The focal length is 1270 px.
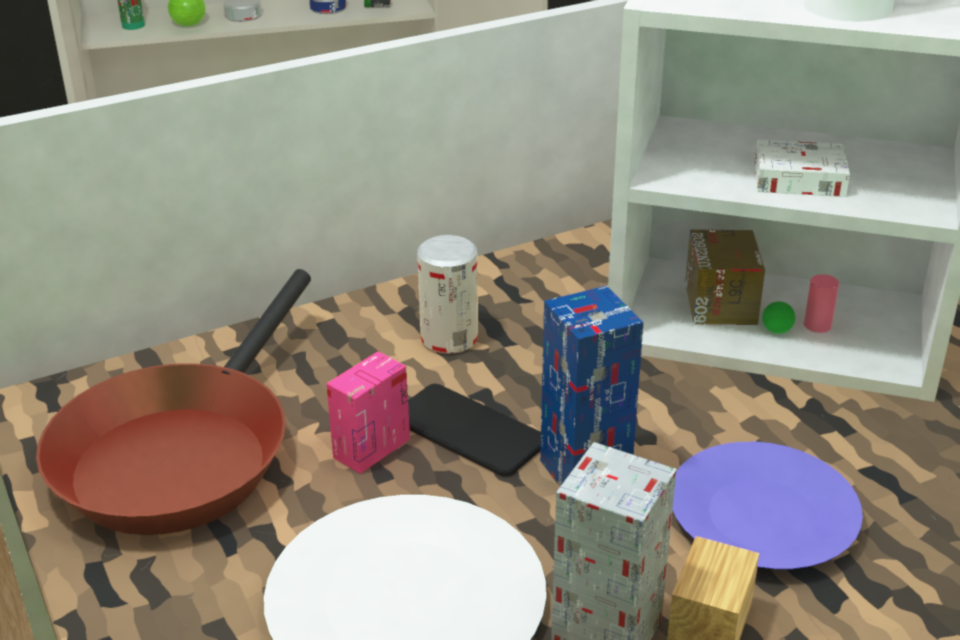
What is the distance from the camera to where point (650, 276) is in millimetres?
1543

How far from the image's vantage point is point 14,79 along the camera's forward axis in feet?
10.70

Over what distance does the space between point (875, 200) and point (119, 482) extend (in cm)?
81.2

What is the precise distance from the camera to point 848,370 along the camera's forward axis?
137.6cm

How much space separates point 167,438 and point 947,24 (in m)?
0.86

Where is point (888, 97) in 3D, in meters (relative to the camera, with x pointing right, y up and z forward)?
(0.448, 0.244, 1.388)

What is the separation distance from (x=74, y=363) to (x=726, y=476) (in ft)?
2.47

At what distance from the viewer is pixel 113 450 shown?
1289 mm

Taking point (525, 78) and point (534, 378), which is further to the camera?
point (525, 78)

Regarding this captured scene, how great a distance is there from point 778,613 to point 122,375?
0.70 m

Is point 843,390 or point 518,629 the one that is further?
point 843,390

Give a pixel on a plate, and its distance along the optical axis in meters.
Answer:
[768,503], 1.215 meters

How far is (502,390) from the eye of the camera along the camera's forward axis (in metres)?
1.38

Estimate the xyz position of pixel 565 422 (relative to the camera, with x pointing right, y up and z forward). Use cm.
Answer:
(8.0, -9.6, 119.0)

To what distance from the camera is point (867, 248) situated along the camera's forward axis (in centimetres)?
149.1

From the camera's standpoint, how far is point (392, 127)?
59.72 inches

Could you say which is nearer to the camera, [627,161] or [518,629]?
[518,629]

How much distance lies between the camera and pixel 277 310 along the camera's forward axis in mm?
1401

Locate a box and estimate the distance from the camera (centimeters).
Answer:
(368,411), 123.3 centimeters
